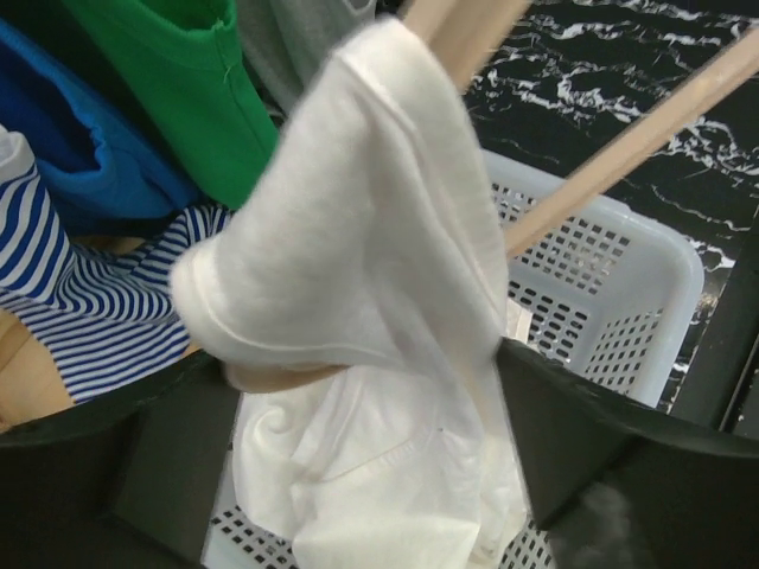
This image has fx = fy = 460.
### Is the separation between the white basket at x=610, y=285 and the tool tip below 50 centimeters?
Yep

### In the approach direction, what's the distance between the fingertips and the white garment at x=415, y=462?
About 2.3 centimeters

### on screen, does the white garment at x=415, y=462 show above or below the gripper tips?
Below

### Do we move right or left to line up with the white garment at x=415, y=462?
Right

